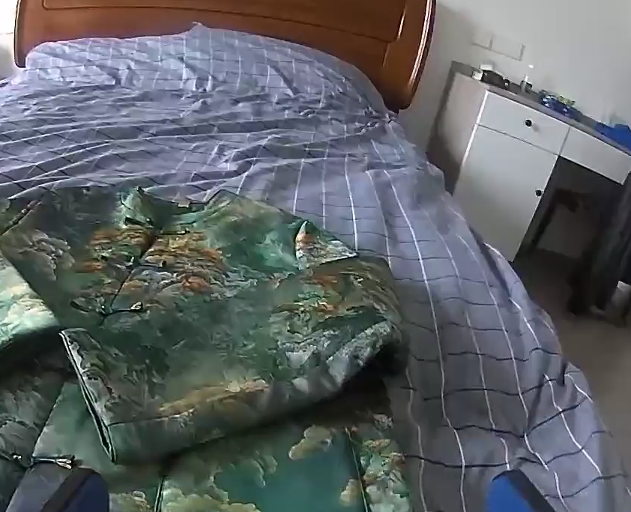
1. Tell me the distance from the camera to the point at column 581, row 178. [inches] Round it. Say it as you would aloud.
Seventy-three inches.
2. Nearer to camera: the point at column 626, row 388, or the point at column 515, row 277?
The point at column 515, row 277.
3. Tell me the distance between the point at column 581, row 178 and the point at column 626, row 388. [inches] Round it. Say it as you would aloud.
Thirty-eight inches.
4. Find the depth of the point at column 241, row 509. [inches] Round it. Say it as you would aloud.
Ten inches.
5. How far is the point at column 229, row 171 from me, looking through this camera, in inches? Round it. Say it as you would aloud.
Thirty-three inches.
6. How much distance separates the camera from the point at column 333, row 144, in inches? Round it. Say it as you would aloud.
Forty-six inches.
